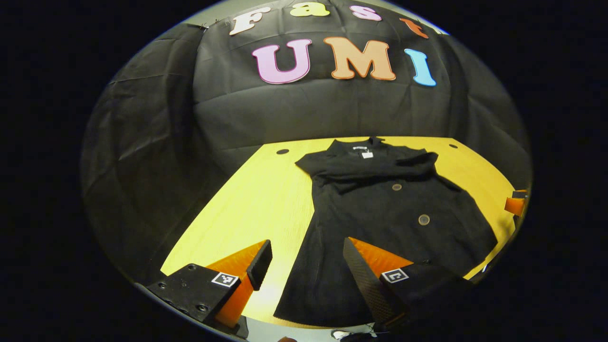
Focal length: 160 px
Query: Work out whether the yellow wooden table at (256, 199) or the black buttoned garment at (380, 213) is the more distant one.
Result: The yellow wooden table.
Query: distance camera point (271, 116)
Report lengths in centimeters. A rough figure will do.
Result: 68 cm.
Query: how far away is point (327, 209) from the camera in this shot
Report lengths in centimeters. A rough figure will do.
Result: 26 cm.
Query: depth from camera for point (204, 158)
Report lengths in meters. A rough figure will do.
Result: 0.73 m.
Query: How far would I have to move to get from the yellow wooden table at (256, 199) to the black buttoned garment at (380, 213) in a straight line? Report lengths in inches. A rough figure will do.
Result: 10 in.
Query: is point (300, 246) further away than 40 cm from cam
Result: Nope.
